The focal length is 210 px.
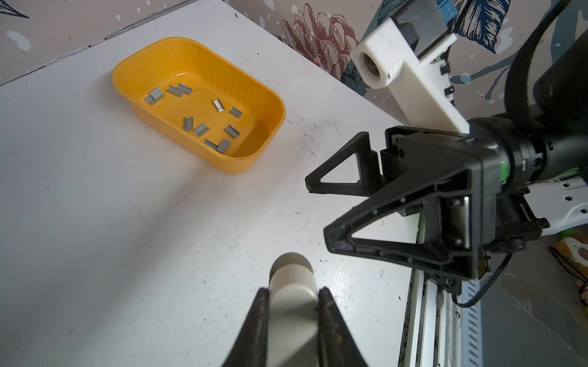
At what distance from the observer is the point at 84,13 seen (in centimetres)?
37.8

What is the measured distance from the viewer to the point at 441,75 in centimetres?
14.6

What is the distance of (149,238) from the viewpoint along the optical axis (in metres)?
0.28

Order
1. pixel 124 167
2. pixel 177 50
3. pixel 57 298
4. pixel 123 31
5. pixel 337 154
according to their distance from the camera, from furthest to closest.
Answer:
pixel 123 31
pixel 177 50
pixel 124 167
pixel 57 298
pixel 337 154

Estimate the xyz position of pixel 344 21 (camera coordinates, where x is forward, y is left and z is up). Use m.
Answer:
(0.510, -0.127, 0.363)

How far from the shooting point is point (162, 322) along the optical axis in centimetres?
24.6

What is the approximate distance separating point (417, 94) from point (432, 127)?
0.095 feet

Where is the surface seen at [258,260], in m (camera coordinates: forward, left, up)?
(0.307, 0.051, -0.113)

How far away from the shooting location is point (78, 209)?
27.0cm

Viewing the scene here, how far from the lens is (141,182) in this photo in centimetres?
30.7

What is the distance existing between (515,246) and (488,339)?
17.7cm

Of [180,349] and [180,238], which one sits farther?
[180,238]

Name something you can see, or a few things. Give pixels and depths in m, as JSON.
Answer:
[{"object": "yellow tray", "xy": [280, 111], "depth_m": 0.369}]

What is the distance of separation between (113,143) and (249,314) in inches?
14.51

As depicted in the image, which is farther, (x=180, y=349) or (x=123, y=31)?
(x=123, y=31)

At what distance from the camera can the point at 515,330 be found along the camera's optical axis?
378 millimetres

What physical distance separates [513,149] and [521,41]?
17.92 inches

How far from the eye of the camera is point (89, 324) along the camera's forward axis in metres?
0.23
